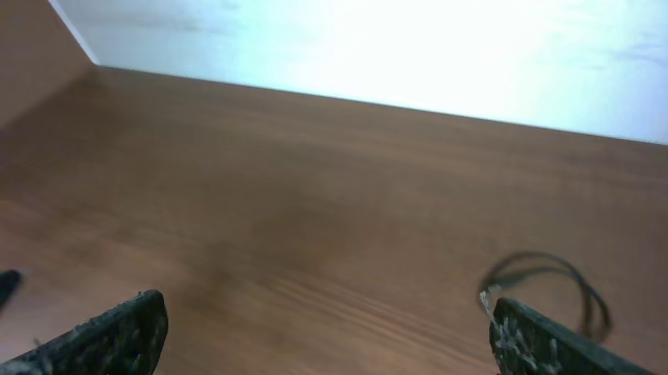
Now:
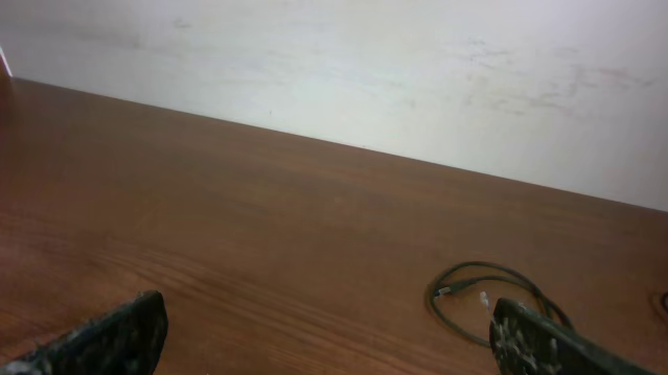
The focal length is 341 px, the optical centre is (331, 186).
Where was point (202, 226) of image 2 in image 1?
[291, 229]
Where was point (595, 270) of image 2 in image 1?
[653, 254]
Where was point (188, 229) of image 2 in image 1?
[282, 233]
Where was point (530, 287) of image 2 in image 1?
[578, 278]
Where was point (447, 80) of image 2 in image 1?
[515, 42]
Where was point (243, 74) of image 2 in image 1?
[298, 48]
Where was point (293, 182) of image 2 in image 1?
[359, 168]
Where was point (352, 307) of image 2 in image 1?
[417, 304]
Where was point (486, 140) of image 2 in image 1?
[558, 99]
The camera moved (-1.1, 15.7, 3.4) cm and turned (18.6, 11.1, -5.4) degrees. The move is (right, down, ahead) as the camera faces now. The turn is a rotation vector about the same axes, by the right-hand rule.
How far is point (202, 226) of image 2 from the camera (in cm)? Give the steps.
Match in image 1: (291, 229)
Lens distortion: small
Corrected for the turn = (291, 229) rotated by (-18.6, -11.1, 5.4) degrees = (203, 348)
Disparity in y = 348 - 226 = 122 px
Pixels from centre = 348 - 186 = 162 px
Depth = (focal length * move down - pixels from centre * move ahead) / disparity = (341 * 15.7 - 162 * 3.4) / 122 = (5353.7 - 550.8) / 122 = 4802.9 / 122 = 39.4 cm
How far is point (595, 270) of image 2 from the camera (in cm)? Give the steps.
Match in image 1: (653, 254)
Lens distortion: small
Corrected for the turn = (653, 254) rotated by (-18.6, -11.1, 5.4) degrees = (565, 389)
Disparity in y = 389 - 270 = 119 px
Pixels from centre = 389 - 186 = 203 px
Depth = (focal length * move down - pixels from centre * move ahead) / disparity = (341 * 15.7 - 203 * 3.4) / 119 = (5353.7 - 690.2) / 119 = 4663.5 / 119 = 39.2 cm
